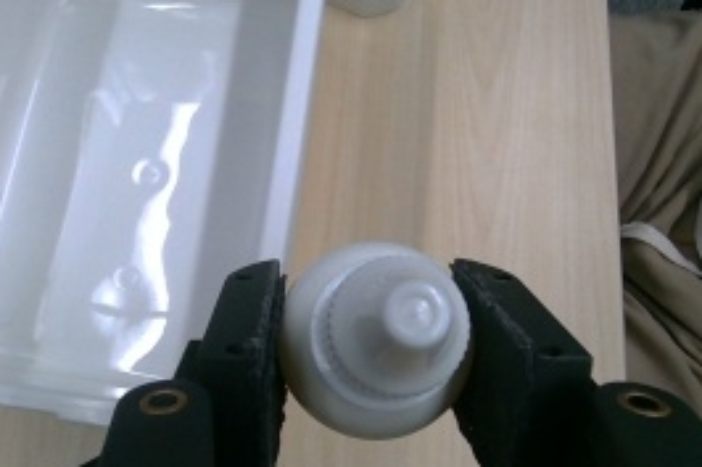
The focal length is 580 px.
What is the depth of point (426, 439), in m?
0.274
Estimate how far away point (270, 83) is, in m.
0.316
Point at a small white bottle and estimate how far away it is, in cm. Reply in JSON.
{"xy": [378, 349], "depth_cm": 7.9}
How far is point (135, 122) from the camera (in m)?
0.313
